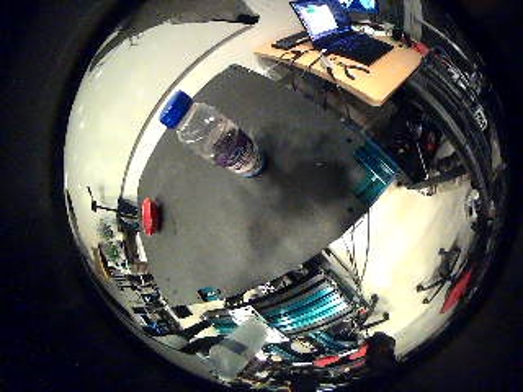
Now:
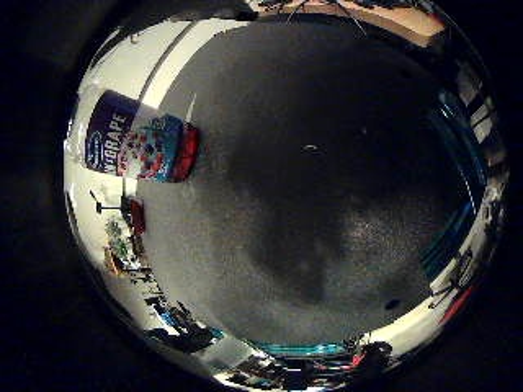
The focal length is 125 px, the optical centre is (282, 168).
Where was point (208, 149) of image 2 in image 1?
[274, 162]
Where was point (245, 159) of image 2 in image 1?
[296, 166]
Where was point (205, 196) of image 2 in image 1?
[274, 182]
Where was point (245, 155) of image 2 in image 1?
[295, 165]
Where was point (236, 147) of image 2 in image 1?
[291, 162]
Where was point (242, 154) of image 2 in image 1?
[294, 165]
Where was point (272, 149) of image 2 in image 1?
[305, 163]
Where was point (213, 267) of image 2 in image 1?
[278, 213]
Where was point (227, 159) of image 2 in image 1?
[287, 166]
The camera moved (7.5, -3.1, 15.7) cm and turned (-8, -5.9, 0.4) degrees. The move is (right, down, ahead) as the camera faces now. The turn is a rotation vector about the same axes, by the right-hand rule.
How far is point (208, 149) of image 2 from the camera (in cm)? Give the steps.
Match in image 1: (274, 162)
Lens distortion: too large to triangulate
Depth ~ 9.9 cm
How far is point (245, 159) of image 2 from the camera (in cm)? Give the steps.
Match in image 1: (296, 166)
Lens distortion: small
Corrected for the turn = (296, 166) rotated by (8, 5.9, -0.4) degrees = (309, 148)
Shift in x = 309 - 245 = 64 px
Pixels from centre = 309 - 282 = 27 px
Depth = (focal length * move right - pixels from centre * move ahead) / shift = (125 * 7.5 - 27 * 15.7) / 64 = (937.5 - 423.9) / 64 = 513.6 / 64 = 8.0 cm
